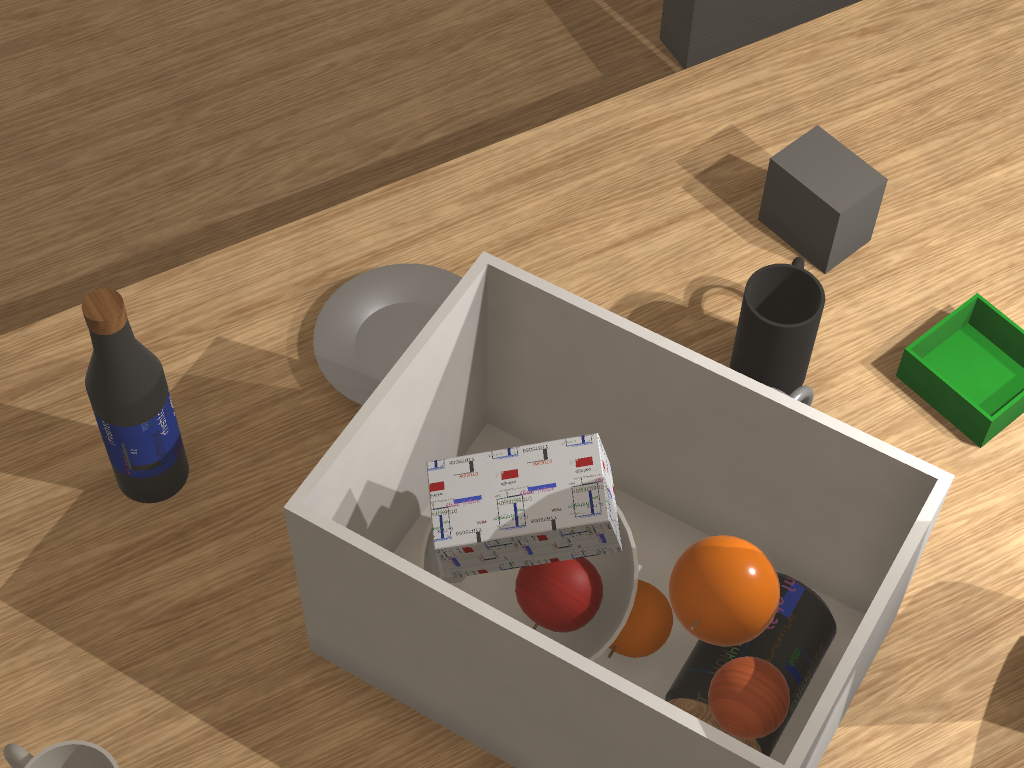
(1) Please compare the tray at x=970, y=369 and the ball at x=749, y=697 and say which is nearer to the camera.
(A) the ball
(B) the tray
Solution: A
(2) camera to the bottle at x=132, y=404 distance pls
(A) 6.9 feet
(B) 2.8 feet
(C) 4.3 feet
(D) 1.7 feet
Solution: C
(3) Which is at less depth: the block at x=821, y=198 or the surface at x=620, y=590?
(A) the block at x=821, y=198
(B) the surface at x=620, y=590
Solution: B
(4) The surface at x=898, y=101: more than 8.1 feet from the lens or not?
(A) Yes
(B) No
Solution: B
